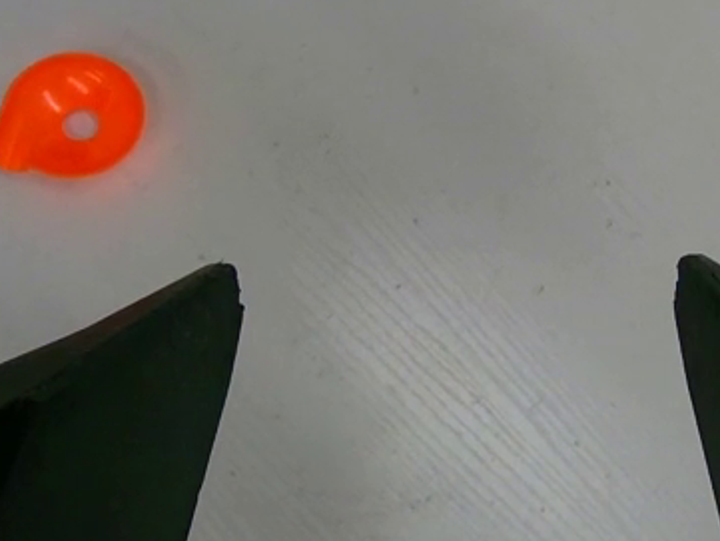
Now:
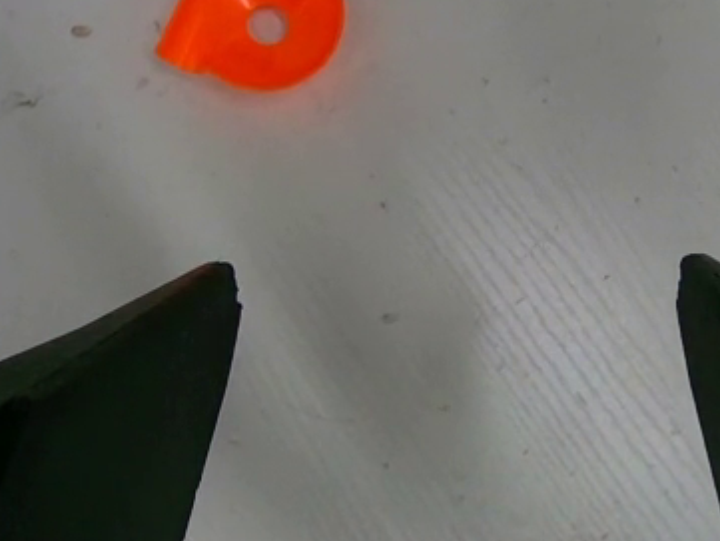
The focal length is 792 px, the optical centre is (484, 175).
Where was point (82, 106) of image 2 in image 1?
out of view
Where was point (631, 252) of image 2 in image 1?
[416, 263]
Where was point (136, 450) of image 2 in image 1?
on the gripper
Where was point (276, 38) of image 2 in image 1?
[89, 134]
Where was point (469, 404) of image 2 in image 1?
[298, 409]
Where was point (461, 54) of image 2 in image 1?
[252, 125]
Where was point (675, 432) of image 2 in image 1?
[475, 402]
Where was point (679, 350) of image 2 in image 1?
[468, 335]
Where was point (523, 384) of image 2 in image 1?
[341, 385]
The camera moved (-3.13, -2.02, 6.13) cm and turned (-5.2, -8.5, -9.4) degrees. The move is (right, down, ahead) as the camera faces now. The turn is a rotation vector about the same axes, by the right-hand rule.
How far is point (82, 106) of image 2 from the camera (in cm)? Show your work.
Same point in image 1: out of view, so can't triangulate
Depth by eye ≈ 23.8 cm
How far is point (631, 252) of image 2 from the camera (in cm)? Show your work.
Same point in image 1: (416, 263)
Lens distortion: small
With the camera's turn undone = (416, 263) rotated by (5.2, 8.5, 9.4) degrees = (526, 188)
Parallax in x = 526 - 631 = -105 px
Pixels from centre = 526 - 484 = 42 px
Depth = (focal length · move right - pixels from centre · move ahead) / parallax = (792 · (-3.13) - 42 · 6.13) / (-105) = (-2478.96 - 257.46) / (-105) = -2736.42 / (-105) = 26.1 cm
